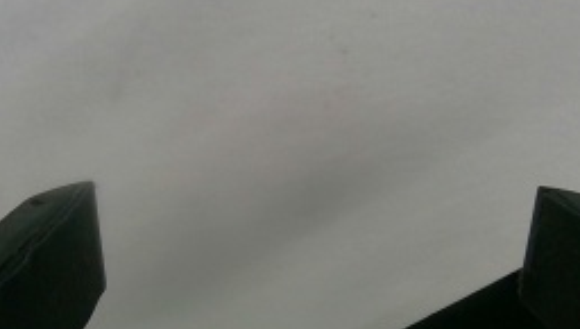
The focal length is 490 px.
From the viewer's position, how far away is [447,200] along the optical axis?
16.2 centimetres

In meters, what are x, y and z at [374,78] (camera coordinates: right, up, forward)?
(0.026, 0.027, 0.155)

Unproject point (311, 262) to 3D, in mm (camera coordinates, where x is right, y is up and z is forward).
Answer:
(7, -33, 164)

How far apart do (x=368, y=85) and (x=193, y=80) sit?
0.179ft

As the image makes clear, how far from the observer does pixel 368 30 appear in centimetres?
15.2

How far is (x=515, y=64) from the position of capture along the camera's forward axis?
15.6cm

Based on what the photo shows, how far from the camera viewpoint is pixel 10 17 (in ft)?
0.484

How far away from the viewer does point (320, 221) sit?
0.532 feet

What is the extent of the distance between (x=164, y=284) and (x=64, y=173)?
0.049 metres

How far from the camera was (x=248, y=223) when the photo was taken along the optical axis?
0.530 ft

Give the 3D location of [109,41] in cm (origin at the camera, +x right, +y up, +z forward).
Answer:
(-5.6, 3.8, 15.0)

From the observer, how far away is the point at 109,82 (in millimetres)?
152

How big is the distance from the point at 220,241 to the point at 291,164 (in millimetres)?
35

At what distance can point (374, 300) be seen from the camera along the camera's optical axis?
16.7 cm

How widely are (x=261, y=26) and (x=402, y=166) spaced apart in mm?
63

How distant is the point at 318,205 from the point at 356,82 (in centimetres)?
4.1

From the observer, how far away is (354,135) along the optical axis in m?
0.158

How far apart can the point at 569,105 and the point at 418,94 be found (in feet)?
0.156
